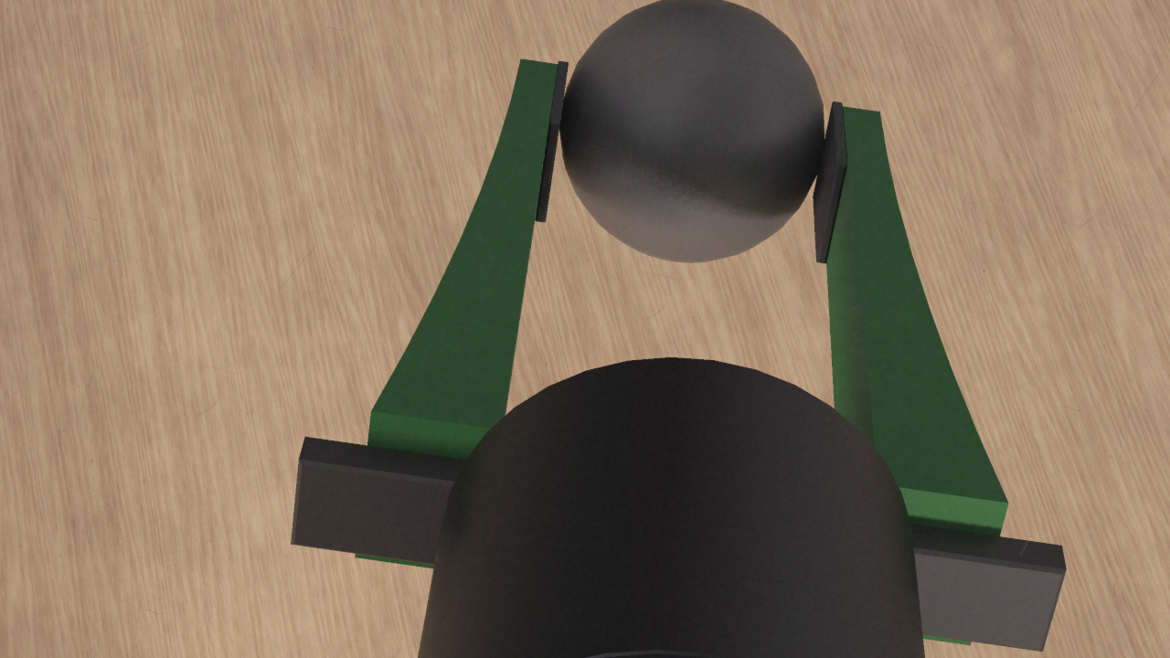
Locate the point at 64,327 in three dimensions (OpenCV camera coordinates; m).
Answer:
(-0.331, -0.001, 1.600)

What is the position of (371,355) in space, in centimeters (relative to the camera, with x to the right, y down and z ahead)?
(-13.5, 1.7, 158.6)

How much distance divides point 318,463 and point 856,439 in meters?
0.064

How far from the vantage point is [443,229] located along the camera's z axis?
5.356 ft

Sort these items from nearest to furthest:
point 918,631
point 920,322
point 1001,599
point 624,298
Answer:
point 918,631 < point 1001,599 < point 920,322 < point 624,298

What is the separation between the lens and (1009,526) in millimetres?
1518

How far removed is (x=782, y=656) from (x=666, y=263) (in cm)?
137.5

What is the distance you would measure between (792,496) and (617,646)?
0.035 m

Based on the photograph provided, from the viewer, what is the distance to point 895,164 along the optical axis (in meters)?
1.652

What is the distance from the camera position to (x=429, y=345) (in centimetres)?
31.8

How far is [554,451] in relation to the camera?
0.913ft

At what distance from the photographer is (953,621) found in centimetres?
30.6

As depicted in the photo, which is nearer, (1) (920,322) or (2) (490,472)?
(2) (490,472)

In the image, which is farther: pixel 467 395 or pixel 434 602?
pixel 467 395

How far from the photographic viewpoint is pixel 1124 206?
163.3 cm

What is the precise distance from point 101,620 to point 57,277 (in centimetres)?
24.6

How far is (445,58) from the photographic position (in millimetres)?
1702
